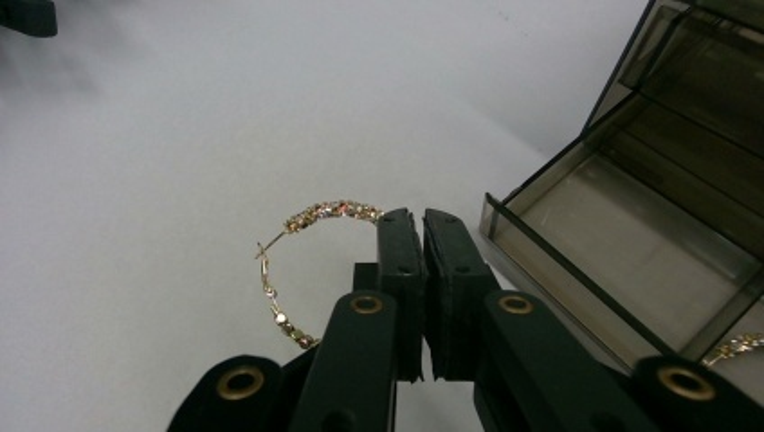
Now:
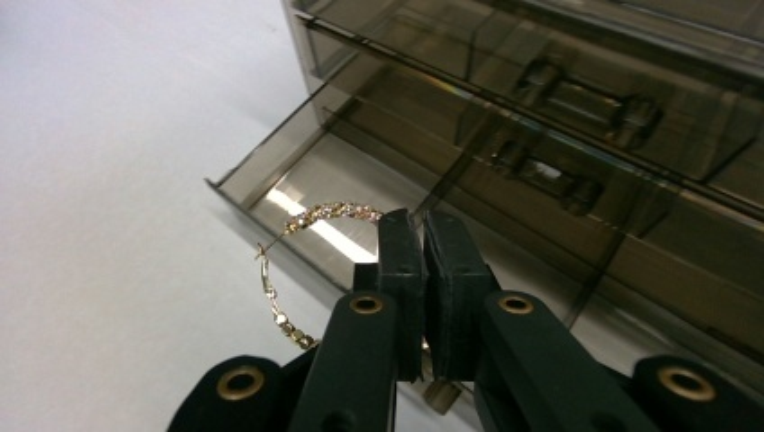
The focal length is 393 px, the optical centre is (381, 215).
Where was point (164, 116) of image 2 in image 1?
[384, 101]
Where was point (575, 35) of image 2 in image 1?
out of view
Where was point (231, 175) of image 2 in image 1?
[516, 194]
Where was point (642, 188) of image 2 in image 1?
out of view
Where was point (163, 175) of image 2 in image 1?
[388, 171]
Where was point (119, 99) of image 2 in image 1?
[332, 76]
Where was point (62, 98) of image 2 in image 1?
[271, 67]
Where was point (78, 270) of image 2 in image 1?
[298, 266]
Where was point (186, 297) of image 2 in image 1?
hidden
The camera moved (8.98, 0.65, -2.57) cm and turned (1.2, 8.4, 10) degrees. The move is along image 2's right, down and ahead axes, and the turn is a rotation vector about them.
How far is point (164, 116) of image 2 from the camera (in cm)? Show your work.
In image 1: (384, 101)
Lens distortion: small
Corrected for the turn = (384, 101) rotated by (-1.2, -8.4, -10) degrees = (307, 115)
Disparity in x = 307 - 164 = 143 px
Pixels from centre = 307 - 381 = -74 px
Depth = (focal length * move right - pixels from centre * move ahead) / disparity = (393 * 8.98 - (-74) * (-2.57)) / 143 = (3529.14 - 190.18) / 143 = 3338.96 / 143 = 23.3 cm
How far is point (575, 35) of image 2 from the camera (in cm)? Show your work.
In image 1: out of view, so can't triangulate
Depth ~ 9.4 cm
